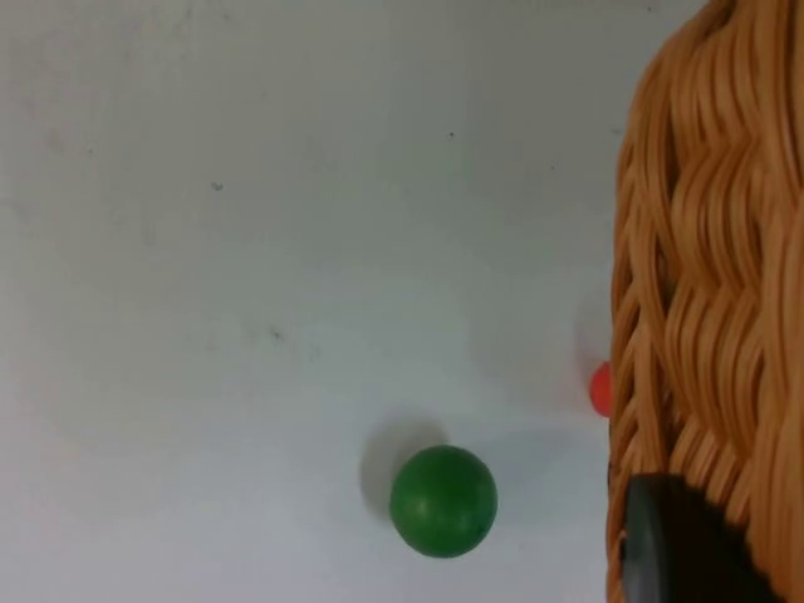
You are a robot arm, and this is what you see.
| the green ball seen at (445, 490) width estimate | 0.042 meters |
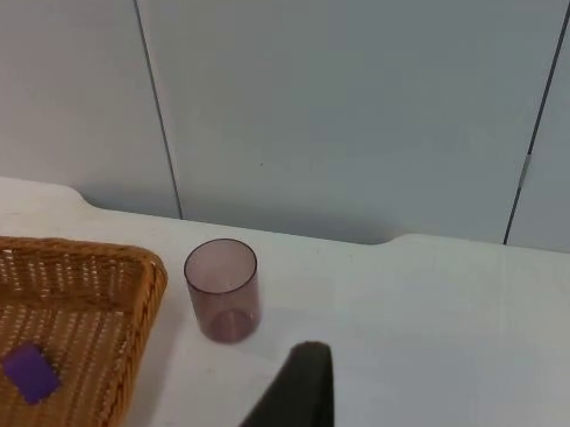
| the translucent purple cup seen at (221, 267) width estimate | 0.062 meters |
